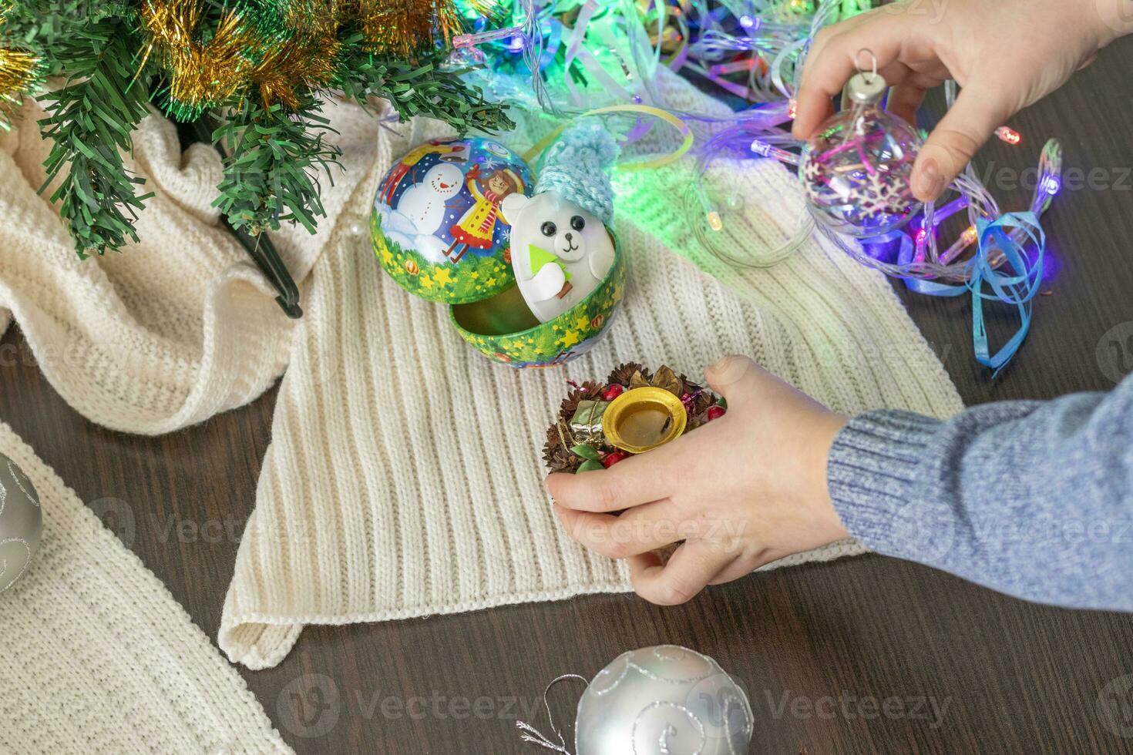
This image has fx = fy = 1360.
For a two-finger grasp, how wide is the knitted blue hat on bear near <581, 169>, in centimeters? approx. 5.9 centimetres
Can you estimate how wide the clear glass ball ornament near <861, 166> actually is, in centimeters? approx. 5.9 centimetres
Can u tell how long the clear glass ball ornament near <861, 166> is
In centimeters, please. approx. 8.6 centimetres
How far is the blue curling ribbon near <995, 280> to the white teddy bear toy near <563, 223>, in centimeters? approx. 26.3 centimetres
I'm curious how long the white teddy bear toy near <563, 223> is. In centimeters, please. approx. 11.2 centimetres
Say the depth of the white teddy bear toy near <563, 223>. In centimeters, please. approx. 75.0 centimetres
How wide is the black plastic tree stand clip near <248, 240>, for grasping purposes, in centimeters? approx. 1.8 centimetres
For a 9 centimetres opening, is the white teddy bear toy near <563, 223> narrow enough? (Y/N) Y
